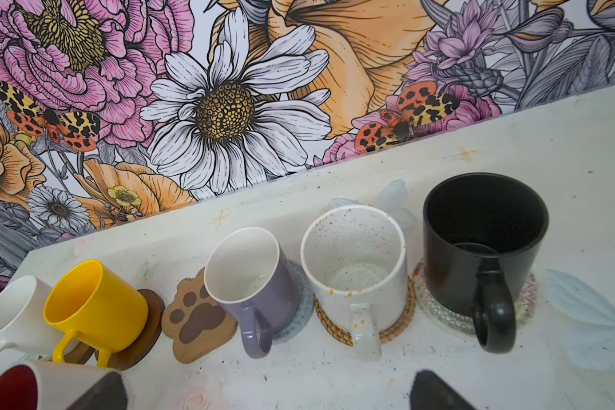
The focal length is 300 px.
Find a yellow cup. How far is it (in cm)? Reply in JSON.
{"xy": [95, 304], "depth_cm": 34.6}
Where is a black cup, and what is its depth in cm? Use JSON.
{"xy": [487, 230], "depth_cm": 27.6}
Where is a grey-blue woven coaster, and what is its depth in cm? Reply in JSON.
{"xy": [300, 309], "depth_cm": 35.1}
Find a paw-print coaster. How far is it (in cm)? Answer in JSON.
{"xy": [196, 318], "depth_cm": 40.0}
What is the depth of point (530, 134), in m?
0.39
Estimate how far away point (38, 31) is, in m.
0.40
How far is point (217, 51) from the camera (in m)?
0.41
